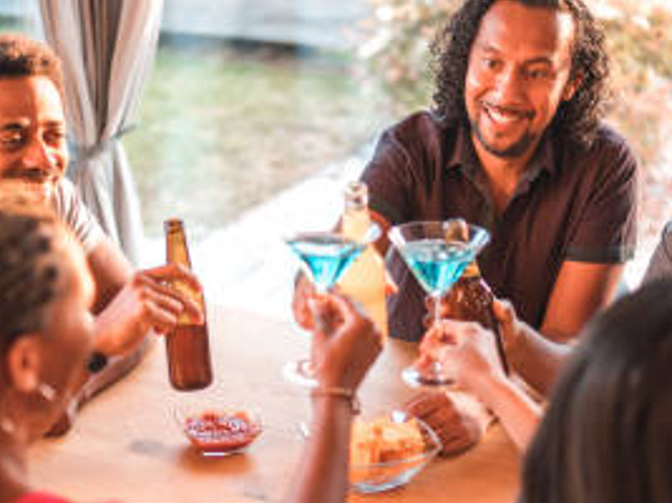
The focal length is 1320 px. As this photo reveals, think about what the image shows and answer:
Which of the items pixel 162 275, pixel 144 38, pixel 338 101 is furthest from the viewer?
pixel 338 101

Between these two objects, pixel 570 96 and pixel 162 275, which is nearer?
pixel 162 275

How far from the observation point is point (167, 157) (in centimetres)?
420

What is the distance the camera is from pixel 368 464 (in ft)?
5.45

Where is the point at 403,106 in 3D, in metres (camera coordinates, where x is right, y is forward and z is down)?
(0.19, 3.74, -0.40)

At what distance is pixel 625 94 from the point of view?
135 inches

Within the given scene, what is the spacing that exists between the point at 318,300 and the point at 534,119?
39.6 inches

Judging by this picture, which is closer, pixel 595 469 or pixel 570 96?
pixel 595 469

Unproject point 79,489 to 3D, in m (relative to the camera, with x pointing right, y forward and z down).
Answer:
(-0.33, 1.68, 0.30)

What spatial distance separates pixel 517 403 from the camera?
5.20ft

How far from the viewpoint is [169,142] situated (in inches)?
165

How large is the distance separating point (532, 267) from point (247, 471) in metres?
0.87

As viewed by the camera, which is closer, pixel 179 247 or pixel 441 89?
pixel 179 247

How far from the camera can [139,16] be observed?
3.28 m

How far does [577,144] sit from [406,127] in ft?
1.04

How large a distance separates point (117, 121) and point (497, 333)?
5.42 feet

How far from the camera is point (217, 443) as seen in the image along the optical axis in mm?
1755

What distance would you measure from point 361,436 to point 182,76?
2.53m

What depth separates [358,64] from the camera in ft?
12.4

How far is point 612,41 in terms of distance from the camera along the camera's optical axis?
3.40 meters

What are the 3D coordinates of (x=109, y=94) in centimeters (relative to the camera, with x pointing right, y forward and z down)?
(-57, 333, -39)

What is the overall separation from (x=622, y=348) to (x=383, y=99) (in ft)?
9.39

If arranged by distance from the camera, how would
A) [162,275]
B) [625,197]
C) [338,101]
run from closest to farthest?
[162,275] → [625,197] → [338,101]
